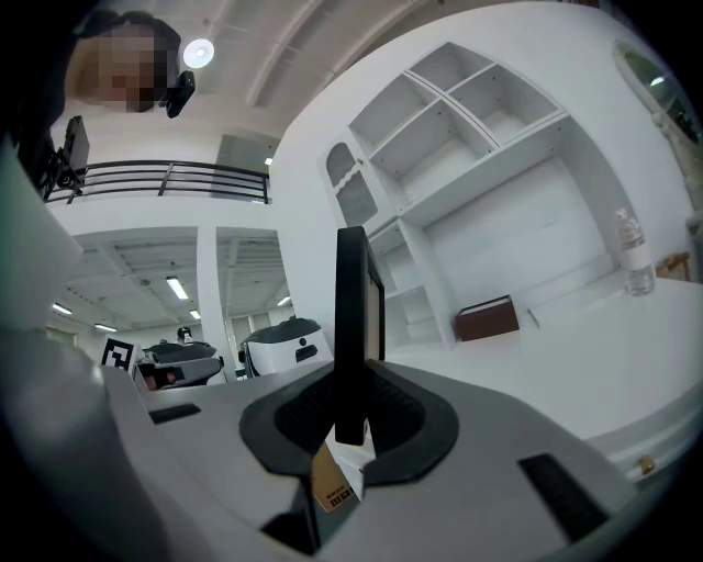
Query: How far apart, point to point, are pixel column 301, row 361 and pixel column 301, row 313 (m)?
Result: Just about 0.83 m.
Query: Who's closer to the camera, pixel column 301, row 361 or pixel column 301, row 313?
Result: Closer: pixel column 301, row 361
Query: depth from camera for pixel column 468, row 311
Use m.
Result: Depth: 0.55 m.
